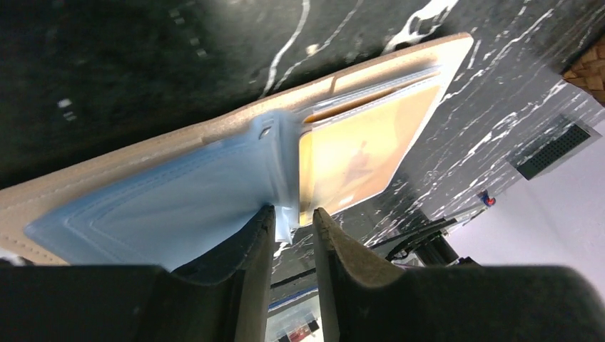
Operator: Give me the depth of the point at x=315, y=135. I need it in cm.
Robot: 10.9 cm
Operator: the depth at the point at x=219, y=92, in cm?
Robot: 8.2 cm
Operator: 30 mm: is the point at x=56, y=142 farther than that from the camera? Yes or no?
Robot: yes
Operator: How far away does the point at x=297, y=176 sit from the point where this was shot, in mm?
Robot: 126 mm
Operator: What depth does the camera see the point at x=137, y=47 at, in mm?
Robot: 63 mm
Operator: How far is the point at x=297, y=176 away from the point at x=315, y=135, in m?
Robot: 0.024 m
